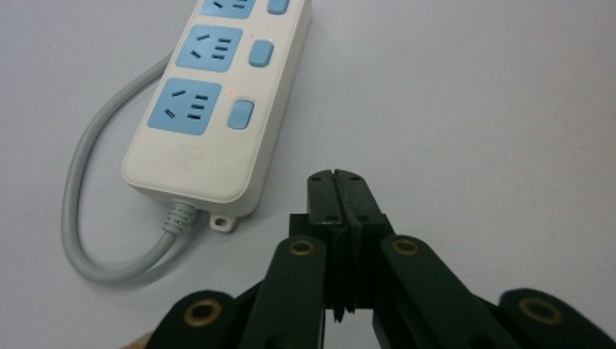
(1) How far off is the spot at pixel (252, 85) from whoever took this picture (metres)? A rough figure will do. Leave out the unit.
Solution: 0.18
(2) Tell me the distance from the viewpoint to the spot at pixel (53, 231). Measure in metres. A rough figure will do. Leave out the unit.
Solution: 0.18
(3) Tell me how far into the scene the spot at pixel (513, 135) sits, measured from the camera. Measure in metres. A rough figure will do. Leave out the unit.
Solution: 0.19
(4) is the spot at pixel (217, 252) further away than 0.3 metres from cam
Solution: No
